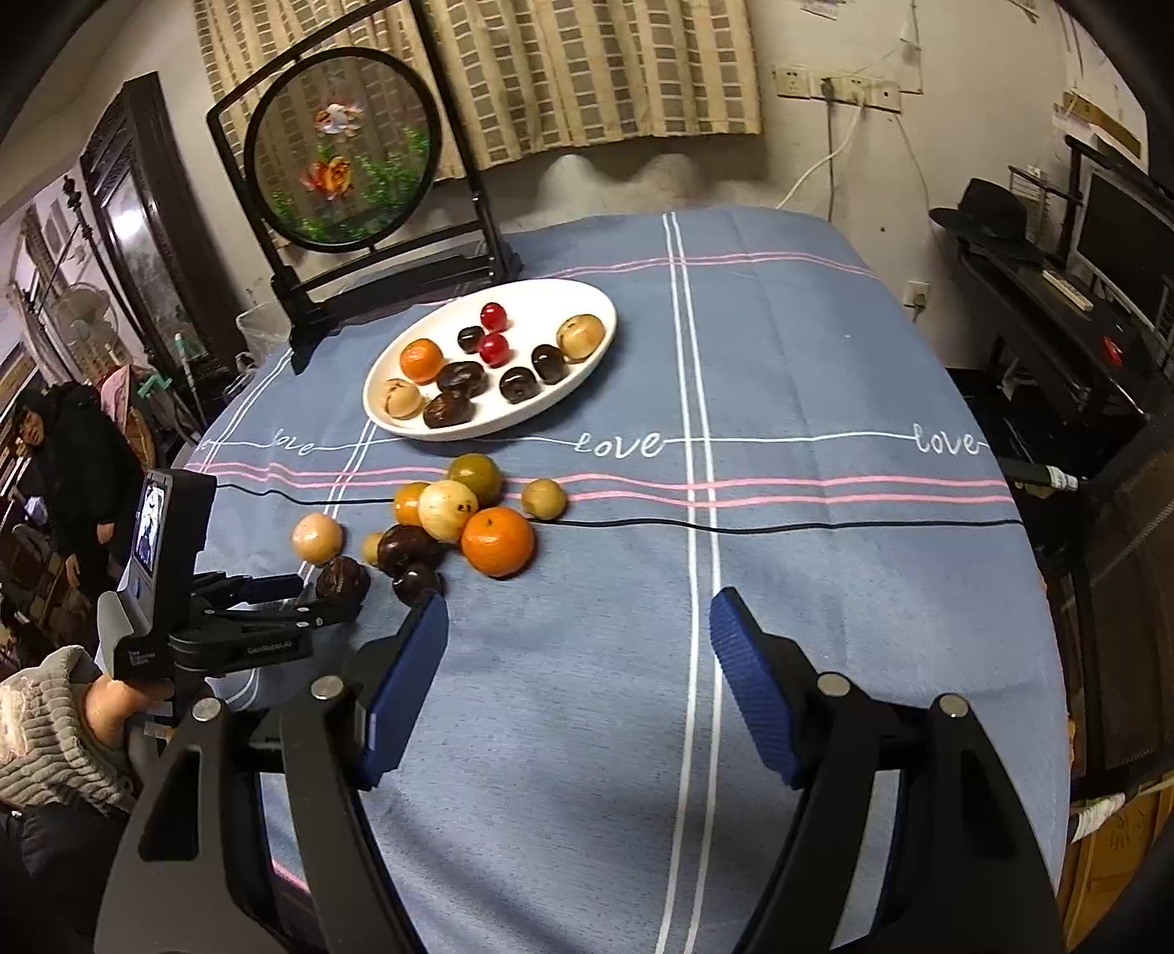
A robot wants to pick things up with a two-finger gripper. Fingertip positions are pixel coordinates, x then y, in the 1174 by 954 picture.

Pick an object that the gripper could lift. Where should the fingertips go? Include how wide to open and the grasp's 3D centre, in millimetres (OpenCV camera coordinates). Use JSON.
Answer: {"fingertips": [[376, 450], [437, 393]], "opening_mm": 78, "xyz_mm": [-158, -53, 385]}

